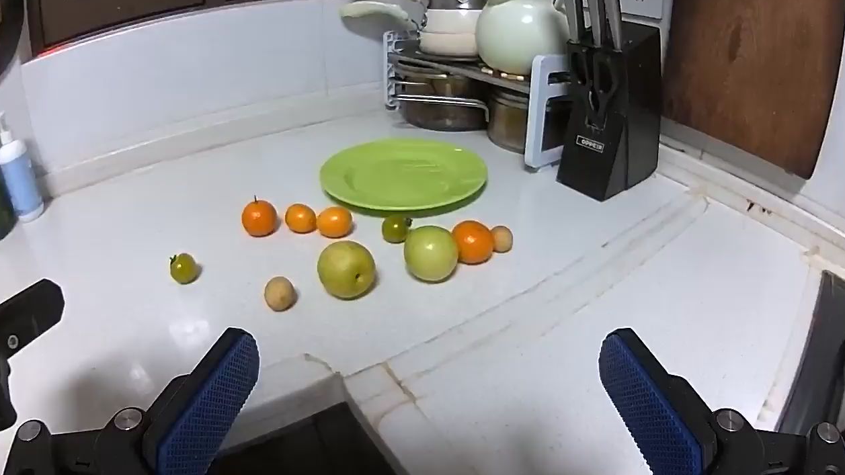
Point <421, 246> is 38 millimetres above the countertop.
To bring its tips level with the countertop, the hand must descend 145 millimetres.
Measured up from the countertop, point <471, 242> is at 26 millimetres.
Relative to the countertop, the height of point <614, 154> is 66 millimetres.
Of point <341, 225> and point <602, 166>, point <602, 166> is higher.
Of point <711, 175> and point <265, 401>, point <711, 175> is higher.
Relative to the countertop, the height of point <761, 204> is 26 millimetres.
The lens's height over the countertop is 240 millimetres.
